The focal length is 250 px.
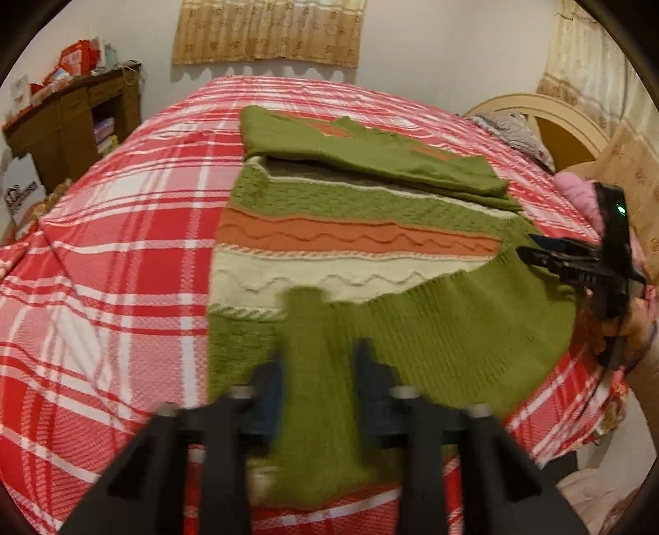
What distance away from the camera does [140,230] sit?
0.14 m

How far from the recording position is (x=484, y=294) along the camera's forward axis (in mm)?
158

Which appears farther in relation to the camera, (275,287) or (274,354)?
(275,287)

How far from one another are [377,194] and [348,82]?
2.20 meters

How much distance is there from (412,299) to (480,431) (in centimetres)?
9.8

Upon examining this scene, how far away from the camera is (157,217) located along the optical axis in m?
0.15

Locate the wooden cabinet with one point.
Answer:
(69, 127)

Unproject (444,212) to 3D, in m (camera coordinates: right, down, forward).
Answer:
(0.121, -0.068, 0.223)

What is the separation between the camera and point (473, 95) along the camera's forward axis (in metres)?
1.44

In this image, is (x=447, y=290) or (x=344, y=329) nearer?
(x=344, y=329)

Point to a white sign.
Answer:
[22,193]

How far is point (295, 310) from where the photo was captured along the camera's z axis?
0.421 feet

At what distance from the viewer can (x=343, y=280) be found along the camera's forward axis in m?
0.15

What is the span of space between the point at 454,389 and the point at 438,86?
2735 millimetres

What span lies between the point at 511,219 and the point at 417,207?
16.5 cm

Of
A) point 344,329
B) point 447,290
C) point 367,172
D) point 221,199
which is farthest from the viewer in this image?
point 367,172

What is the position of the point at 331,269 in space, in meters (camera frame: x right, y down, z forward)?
(0.006, -0.007, 0.151)

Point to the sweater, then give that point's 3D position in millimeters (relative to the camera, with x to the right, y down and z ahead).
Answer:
(354, 230), at (23, -36, 177)

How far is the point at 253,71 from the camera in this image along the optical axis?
1.47m

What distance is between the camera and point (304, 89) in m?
0.68

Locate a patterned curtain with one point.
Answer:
(268, 30)
